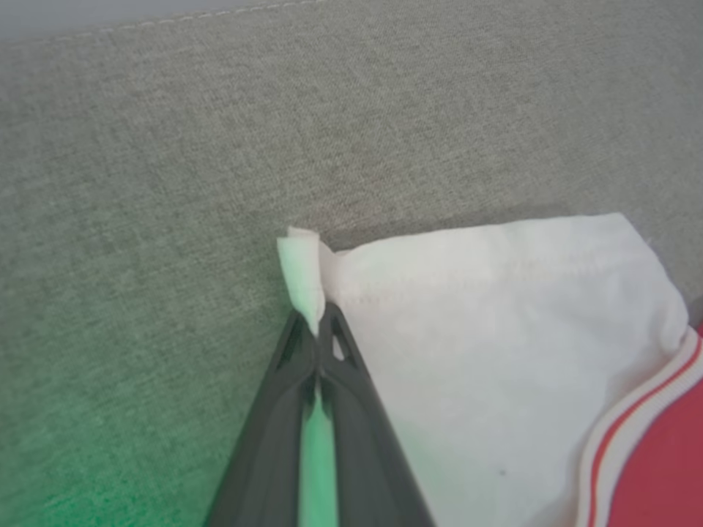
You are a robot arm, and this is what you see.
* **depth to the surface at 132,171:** 0.08 m
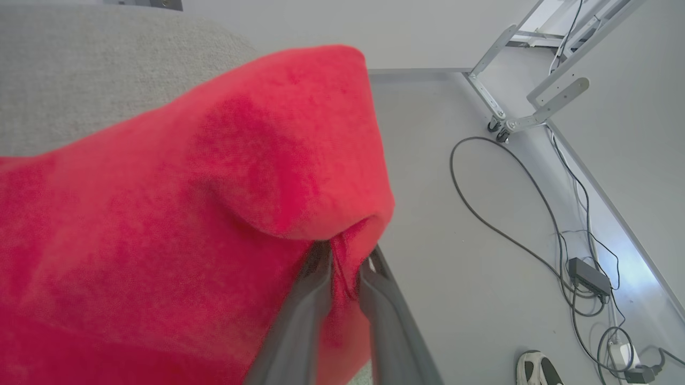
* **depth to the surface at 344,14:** 0.51 m
